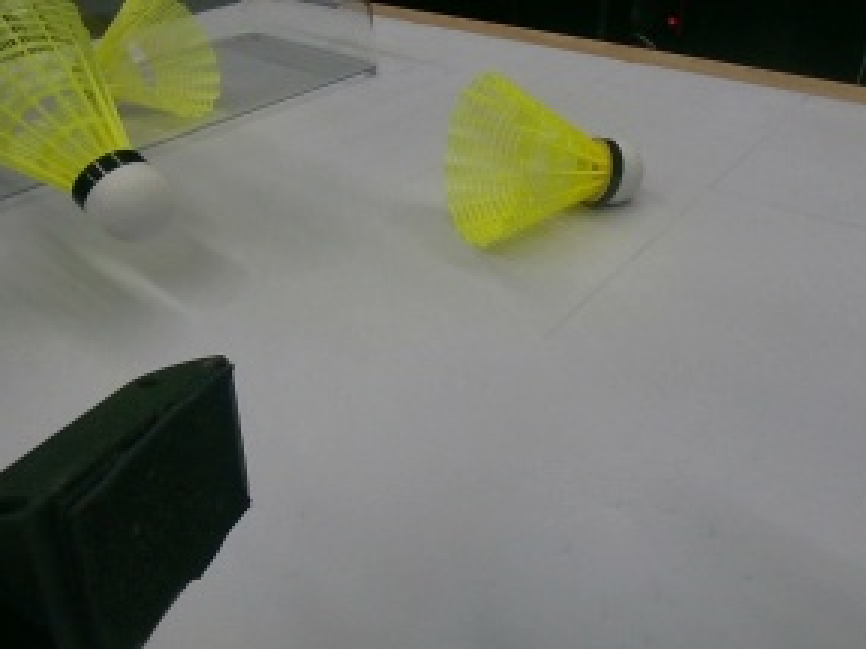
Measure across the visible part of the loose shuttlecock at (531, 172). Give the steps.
True size ≈ 5.7 cm
Edge pixels: (490, 248), (563, 117)
Apparent size = √((563 − 490)² + (248 − 117)²) = 150 px
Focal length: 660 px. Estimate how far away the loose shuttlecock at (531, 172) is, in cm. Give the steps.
Distance from the camera = focal length × true size ÷ apparent size = 660 × 5.7 ÷ 150 = 25.1 cm
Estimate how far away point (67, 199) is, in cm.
29.8
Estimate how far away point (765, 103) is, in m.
0.378
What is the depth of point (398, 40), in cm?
48.7
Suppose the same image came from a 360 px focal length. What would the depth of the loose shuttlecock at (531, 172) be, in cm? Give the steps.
Distance from the camera = focal length × true size ÷ apparent size = 360 × 5.7 ÷ 150 = 13.7 cm
